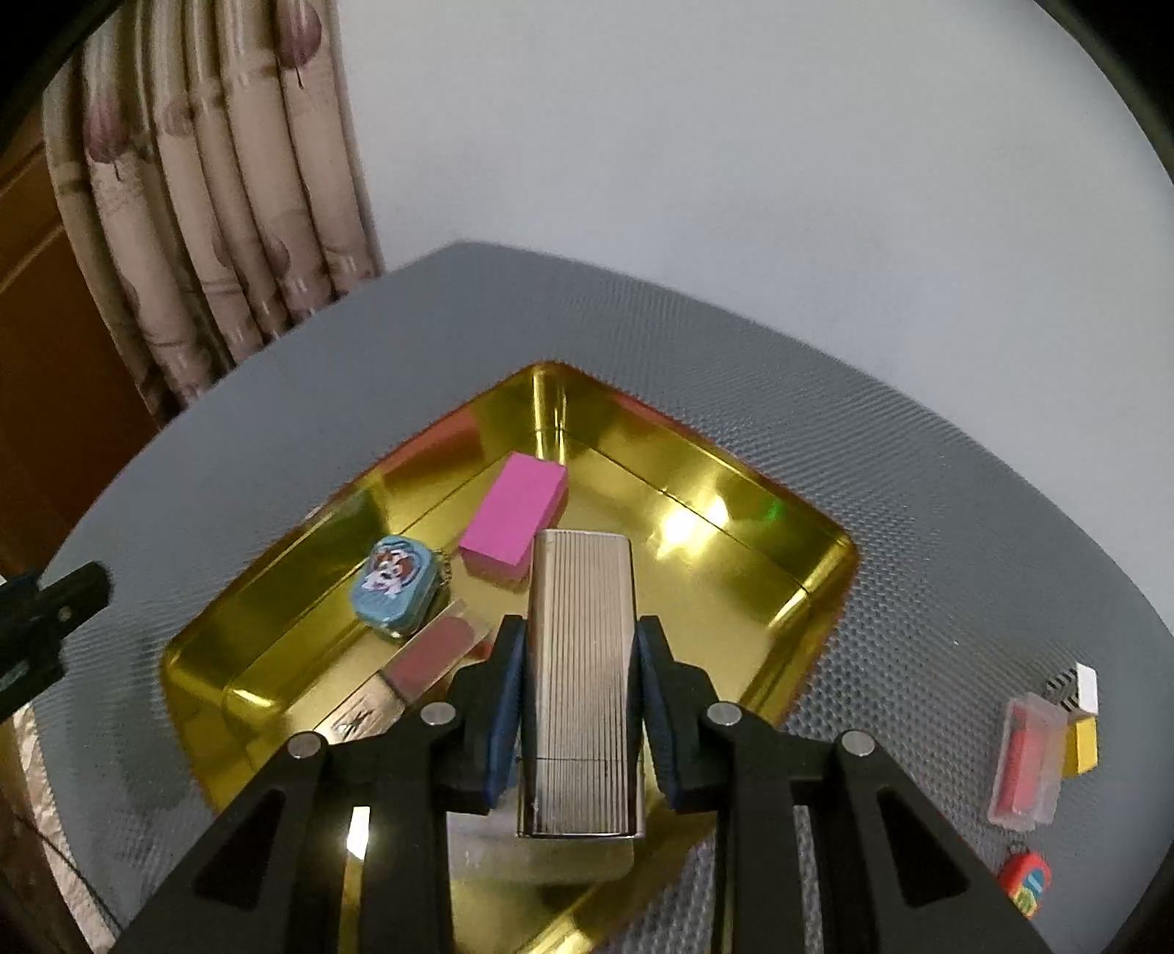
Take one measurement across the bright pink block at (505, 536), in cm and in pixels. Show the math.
Physical span ≈ 7.1 cm
Edge pixels: (483, 578), (546, 460)
Span in pixels = √((546 − 483)² + (578 − 460)²) = 134 px
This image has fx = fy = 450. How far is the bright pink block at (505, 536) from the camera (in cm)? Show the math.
Distance = focal length × physical span ÷ span in pixels = 450 × 7.1 ÷ 134 = 23.8 cm
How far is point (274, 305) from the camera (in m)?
0.56
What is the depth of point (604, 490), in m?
0.26
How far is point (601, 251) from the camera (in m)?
0.44
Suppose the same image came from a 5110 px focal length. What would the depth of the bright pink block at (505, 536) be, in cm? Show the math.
Distance = focal length × physical span ÷ span in pixels = 5110 × 7.1 ÷ 134 = 270.8 cm
